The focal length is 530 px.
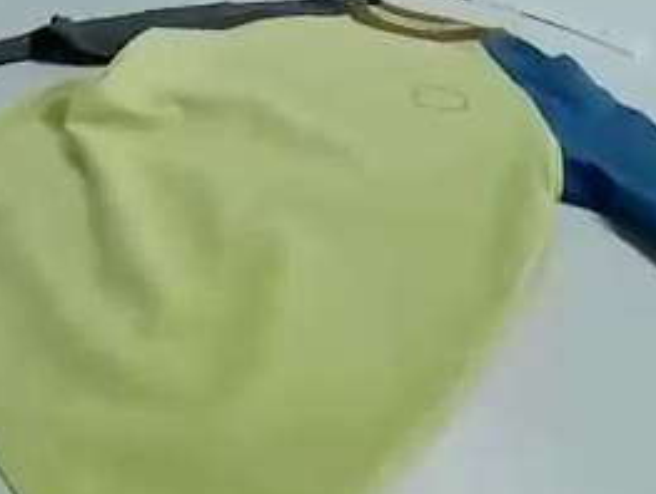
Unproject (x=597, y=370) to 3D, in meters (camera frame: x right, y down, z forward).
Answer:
(0.093, 0.038, 0.160)

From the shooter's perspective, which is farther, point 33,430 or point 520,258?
point 520,258

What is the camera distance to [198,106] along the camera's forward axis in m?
0.30

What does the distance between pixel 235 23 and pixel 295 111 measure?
0.18 m

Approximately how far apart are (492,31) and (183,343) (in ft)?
1.15

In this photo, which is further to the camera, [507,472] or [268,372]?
[268,372]

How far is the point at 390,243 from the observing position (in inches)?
8.05

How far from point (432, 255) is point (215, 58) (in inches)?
9.33

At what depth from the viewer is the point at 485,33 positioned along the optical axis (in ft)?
1.25

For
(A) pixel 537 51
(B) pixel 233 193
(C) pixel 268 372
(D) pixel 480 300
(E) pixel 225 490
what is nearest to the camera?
(E) pixel 225 490

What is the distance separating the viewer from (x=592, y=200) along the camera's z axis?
23.2 centimetres

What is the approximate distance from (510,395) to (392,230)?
0.08m

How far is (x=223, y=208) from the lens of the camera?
22.4cm

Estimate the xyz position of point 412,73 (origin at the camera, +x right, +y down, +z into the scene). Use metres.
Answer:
(0.056, -0.111, 0.322)

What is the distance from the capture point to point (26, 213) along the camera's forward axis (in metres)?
0.23

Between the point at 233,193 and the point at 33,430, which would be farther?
the point at 233,193

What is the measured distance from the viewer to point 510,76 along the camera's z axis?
0.32m

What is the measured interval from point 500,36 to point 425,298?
28.8 centimetres

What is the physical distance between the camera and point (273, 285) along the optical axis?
7.43 inches

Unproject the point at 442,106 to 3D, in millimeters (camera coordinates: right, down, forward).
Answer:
(66, -81, 289)

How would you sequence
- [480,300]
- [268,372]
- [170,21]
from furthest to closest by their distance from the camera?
[170,21]
[480,300]
[268,372]

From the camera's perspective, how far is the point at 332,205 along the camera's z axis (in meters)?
0.22
